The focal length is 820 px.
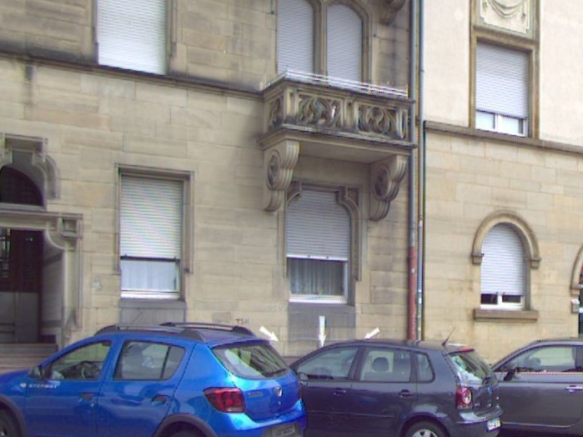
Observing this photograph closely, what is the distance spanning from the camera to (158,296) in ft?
47.3

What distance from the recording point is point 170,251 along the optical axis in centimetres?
1480

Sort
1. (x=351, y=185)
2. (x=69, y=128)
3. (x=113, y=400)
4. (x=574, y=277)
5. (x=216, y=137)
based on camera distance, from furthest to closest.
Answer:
(x=574, y=277) → (x=351, y=185) → (x=216, y=137) → (x=69, y=128) → (x=113, y=400)

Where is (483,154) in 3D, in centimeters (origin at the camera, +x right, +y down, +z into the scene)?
(416, -133, 1775)

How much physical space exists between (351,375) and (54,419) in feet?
11.4

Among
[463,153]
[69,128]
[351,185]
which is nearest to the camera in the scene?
[69,128]

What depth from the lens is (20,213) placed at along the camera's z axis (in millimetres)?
13742

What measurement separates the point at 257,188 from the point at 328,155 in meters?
1.66

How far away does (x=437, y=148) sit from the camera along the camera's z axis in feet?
56.5

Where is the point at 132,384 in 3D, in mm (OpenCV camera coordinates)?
(-1630, 1645, 8532)

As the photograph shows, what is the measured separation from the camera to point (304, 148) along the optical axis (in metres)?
15.8

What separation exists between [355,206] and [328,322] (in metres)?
2.28

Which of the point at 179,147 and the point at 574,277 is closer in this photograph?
the point at 179,147

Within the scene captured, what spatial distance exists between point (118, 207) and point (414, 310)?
613 cm

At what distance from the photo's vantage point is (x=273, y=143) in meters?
14.8

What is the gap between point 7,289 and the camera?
16163 millimetres

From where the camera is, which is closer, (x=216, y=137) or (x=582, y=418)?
(x=582, y=418)

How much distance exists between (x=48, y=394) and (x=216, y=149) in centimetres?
691

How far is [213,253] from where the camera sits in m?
14.9

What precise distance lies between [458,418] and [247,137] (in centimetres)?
747

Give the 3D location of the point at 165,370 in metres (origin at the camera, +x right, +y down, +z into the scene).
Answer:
(-1.27, 1.49, 8.42)

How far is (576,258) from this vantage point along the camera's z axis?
18.8 meters
